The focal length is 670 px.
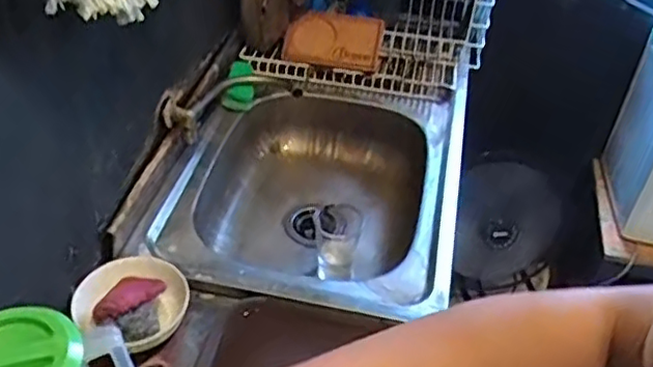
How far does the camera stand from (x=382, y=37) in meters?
1.438

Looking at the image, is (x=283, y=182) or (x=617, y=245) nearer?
(x=283, y=182)

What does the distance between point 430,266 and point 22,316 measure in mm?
580

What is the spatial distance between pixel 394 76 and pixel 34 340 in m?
0.899

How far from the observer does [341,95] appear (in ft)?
4.308

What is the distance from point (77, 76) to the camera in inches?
31.74

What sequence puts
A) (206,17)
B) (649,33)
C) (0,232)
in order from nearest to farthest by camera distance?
(0,232), (206,17), (649,33)

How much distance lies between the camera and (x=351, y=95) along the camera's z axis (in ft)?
4.343

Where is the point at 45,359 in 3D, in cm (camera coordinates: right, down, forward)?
(-25.8, 16.1, 61.4)

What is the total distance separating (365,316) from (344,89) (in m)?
0.563

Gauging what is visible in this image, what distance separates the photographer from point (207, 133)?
1185 millimetres

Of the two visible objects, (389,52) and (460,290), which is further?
(460,290)

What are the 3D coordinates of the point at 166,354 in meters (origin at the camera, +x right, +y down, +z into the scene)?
(-0.221, 0.235, 0.925)

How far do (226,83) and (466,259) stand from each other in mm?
823

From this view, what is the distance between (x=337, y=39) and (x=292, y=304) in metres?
0.649

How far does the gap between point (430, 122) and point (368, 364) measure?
0.955 meters

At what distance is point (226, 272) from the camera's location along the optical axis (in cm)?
97.4

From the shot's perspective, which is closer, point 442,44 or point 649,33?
point 442,44

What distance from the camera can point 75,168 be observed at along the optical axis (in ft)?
2.755

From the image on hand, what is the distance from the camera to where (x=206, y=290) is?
0.954 m

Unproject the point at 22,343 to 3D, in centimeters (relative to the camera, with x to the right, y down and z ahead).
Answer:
(-27.9, 14.7, 61.5)

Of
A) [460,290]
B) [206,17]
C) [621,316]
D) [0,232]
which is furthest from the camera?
[460,290]

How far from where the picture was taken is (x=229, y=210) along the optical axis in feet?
4.028
